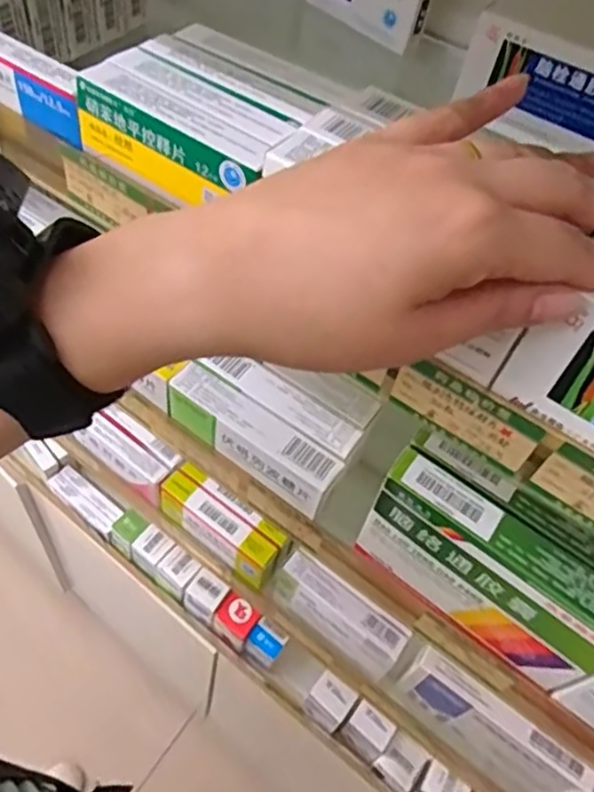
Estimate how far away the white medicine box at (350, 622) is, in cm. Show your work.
Edges: (281, 566), (398, 658)
Real size ~ 12.3 cm
Size in pixels = sqrt((398 - 281)**2 + (658 - 566)**2) = 149 px
Focal length ~ 650 px
Depth = focal length * real size / size in pixels = 650 * 12.3 / 149 = 53.7 cm
